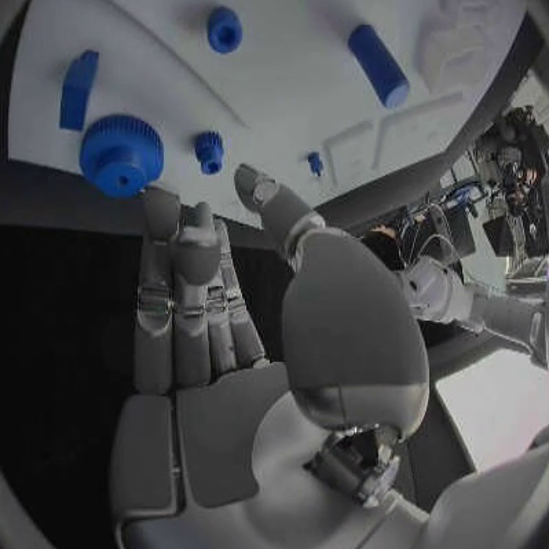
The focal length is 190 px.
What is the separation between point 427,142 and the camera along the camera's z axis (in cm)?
19.4

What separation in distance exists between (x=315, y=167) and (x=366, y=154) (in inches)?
3.27

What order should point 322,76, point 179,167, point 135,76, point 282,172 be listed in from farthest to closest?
point 282,172
point 179,167
point 322,76
point 135,76

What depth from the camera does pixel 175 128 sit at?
0.321 feet

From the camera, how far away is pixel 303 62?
78mm

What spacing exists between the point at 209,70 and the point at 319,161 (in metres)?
0.13

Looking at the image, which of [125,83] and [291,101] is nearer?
[125,83]

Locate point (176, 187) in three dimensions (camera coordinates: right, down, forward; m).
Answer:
(-0.091, -0.064, 0.152)

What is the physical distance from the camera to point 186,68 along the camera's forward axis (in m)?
0.07

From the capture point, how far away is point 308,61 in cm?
7.8

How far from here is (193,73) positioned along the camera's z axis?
0.228ft

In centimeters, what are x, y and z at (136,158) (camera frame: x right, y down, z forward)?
(-8.3, -5.4, 8.5)

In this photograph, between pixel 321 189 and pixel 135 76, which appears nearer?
pixel 135 76

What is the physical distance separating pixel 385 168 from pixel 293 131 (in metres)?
0.20

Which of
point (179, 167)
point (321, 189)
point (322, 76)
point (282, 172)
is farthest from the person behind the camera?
point (321, 189)

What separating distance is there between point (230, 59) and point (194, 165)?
8.5 cm

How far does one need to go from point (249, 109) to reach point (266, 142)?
0.04 metres

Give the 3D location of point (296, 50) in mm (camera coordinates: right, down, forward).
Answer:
(13, -95, 70)

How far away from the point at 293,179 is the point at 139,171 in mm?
171

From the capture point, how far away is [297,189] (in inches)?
9.55

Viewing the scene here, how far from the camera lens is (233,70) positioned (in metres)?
0.07

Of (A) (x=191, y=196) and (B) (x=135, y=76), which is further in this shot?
(A) (x=191, y=196)

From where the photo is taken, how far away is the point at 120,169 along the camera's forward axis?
0.08 meters
